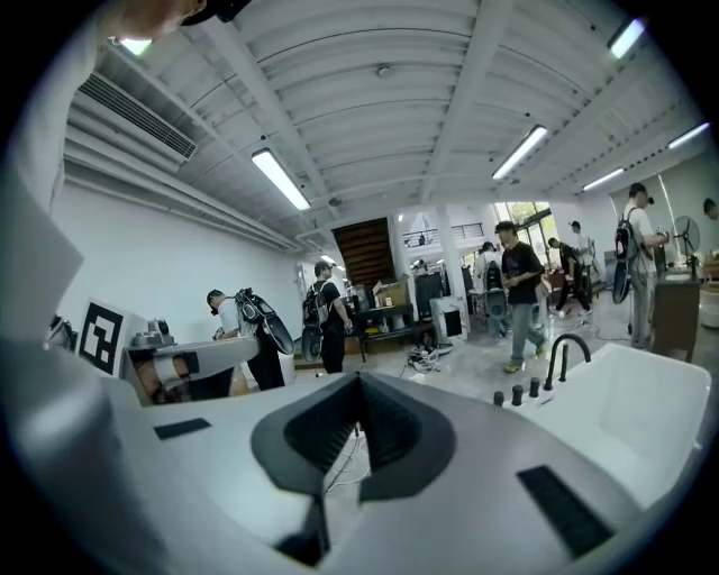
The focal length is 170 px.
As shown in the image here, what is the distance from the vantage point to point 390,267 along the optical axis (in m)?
4.831

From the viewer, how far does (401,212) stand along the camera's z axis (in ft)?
10.853

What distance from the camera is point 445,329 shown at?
8.750 feet

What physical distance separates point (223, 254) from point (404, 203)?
3.350 m

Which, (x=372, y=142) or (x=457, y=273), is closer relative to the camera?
(x=372, y=142)

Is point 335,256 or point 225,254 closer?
point 225,254

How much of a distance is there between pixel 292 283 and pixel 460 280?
3893 mm

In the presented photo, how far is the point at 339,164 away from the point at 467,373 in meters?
3.175

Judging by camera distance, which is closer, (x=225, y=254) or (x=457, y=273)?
(x=225, y=254)

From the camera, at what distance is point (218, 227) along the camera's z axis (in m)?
2.086

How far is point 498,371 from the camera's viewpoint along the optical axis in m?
1.590

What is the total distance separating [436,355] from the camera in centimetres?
226.8

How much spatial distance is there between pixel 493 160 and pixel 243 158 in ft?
11.900

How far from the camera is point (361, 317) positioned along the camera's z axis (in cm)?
286.2

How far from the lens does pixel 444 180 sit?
104.76 inches

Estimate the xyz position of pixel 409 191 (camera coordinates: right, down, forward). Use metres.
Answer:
(0.900, -1.874, 2.980)

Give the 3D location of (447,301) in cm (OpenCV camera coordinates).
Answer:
(142.5, 22.9, 268.8)

